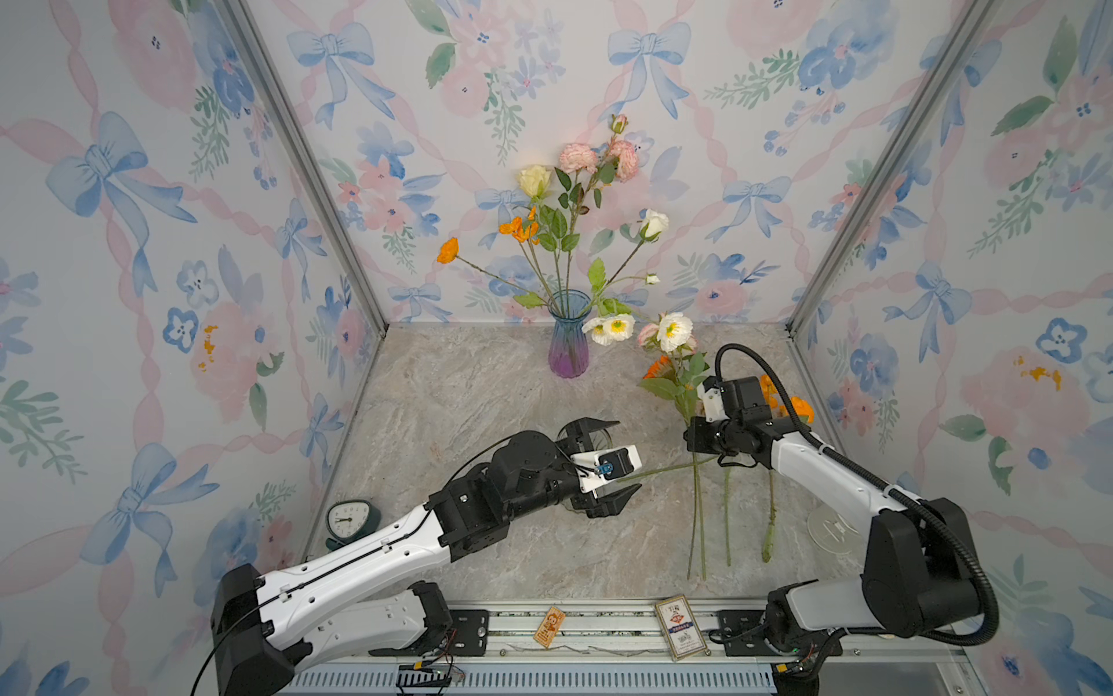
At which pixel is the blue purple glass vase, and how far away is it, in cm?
(569, 345), 104.7 cm
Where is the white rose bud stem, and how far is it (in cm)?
(654, 223), 83.6 cm
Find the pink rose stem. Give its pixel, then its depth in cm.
(581, 174), 90.5 cm
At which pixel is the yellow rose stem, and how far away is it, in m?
(535, 181), 0.893 m
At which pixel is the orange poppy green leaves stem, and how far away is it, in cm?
(770, 529), 85.2 cm
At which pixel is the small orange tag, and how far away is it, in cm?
(552, 622), 75.9 cm
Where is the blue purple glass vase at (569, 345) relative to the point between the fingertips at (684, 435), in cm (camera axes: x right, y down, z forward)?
-24.0, -19.7, 13.7
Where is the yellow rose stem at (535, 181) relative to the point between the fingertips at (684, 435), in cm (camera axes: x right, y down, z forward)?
-31.3, -52.5, -1.6
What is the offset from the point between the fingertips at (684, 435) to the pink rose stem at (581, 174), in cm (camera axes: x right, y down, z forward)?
-21.7, -54.6, -0.4
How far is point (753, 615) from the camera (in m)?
0.774
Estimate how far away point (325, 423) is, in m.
0.994
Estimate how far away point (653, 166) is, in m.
0.930
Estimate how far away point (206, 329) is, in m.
0.640
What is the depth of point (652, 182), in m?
0.954
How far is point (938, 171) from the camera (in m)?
0.798
